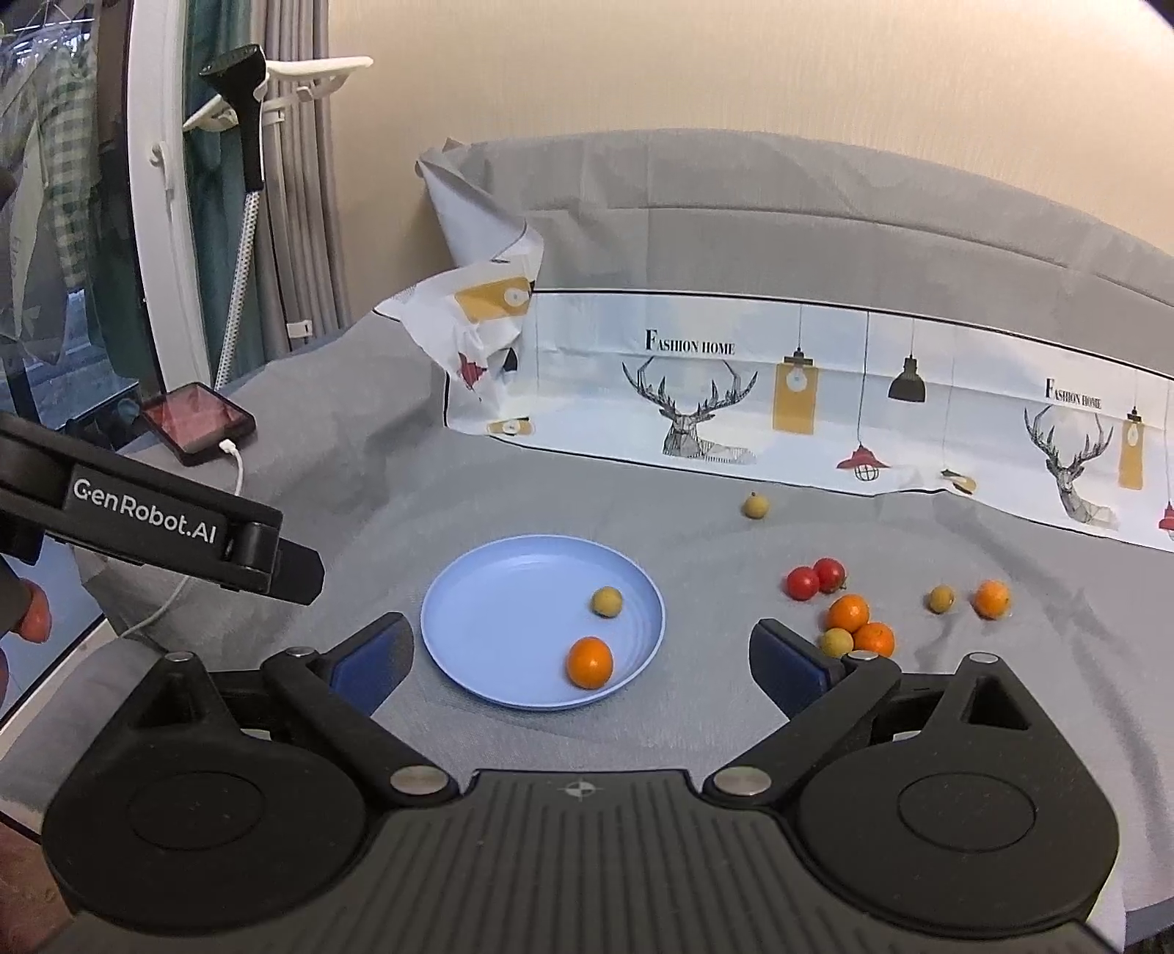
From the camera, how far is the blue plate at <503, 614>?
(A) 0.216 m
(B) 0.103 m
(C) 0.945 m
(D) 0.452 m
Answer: (D)
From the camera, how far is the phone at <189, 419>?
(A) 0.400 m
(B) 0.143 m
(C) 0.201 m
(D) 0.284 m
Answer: (A)
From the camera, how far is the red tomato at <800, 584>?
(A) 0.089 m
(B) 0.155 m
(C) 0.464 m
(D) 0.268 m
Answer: (C)
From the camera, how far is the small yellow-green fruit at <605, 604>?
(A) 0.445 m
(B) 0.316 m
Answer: (A)
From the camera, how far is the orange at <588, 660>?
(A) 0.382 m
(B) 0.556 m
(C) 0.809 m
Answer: (A)
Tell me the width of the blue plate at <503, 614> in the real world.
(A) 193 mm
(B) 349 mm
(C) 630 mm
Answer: (A)
